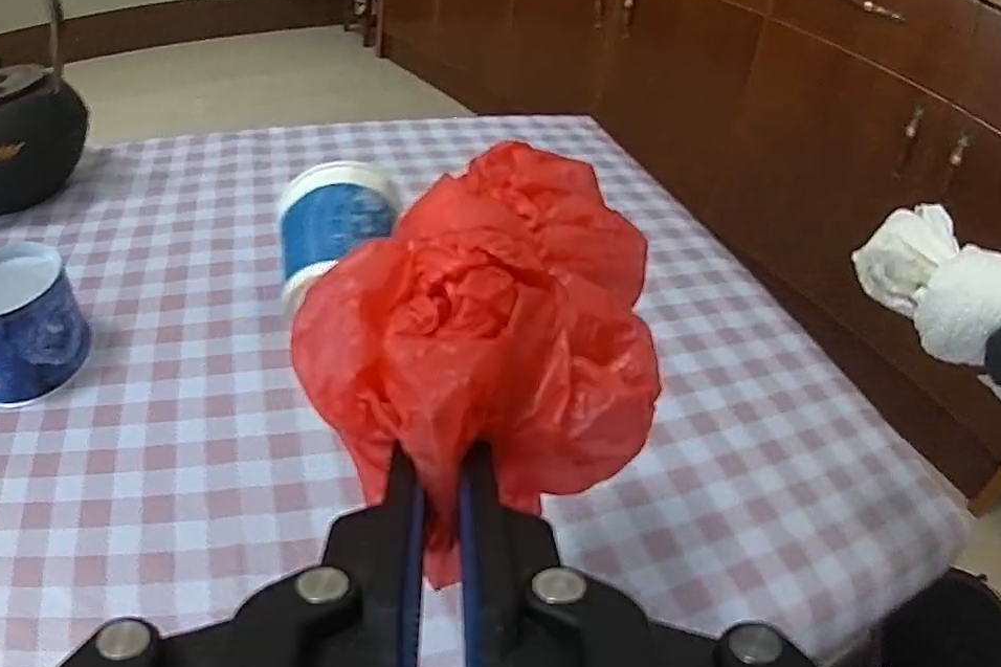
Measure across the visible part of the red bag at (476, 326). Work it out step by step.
Real span ≈ 7.1 cm
Endpoints: (401, 214), (586, 491)
Apparent span = √((586 − 401)² + (491 − 214)²) = 333 px
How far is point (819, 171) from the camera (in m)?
0.95
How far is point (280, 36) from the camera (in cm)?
244.2
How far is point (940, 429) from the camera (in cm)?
82.3
